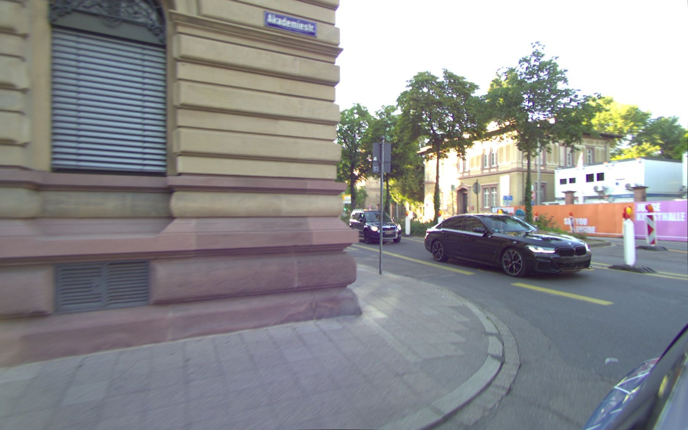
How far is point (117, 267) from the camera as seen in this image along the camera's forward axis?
3867 millimetres

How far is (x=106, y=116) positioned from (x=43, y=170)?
893 mm

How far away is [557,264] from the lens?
771 cm

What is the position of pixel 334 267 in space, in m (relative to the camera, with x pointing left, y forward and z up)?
(0.11, 8.44, -1.29)

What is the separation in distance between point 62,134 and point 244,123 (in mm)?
2054

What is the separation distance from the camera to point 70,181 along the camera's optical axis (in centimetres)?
399

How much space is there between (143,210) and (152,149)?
0.77m

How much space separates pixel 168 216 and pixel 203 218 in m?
0.52

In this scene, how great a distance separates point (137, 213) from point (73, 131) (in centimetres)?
115

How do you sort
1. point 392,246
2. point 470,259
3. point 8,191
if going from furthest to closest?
1. point 392,246
2. point 470,259
3. point 8,191

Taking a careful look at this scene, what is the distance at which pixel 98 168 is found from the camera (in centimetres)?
430

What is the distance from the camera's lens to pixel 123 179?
13.7 feet

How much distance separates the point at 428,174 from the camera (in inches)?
2015

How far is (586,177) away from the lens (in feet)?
105

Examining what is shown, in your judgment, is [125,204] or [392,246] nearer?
[125,204]

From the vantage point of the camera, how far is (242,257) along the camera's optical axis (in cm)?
432

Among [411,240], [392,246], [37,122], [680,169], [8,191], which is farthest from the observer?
[680,169]

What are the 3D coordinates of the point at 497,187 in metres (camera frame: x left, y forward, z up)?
(-17.48, 39.43, 2.52)

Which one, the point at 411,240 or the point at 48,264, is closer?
the point at 48,264

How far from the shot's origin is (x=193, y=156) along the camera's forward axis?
4.28 m

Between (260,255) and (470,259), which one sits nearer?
(260,255)

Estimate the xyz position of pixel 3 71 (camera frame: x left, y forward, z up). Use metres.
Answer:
(3.32, 3.51, 1.33)

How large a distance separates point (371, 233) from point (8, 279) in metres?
14.6
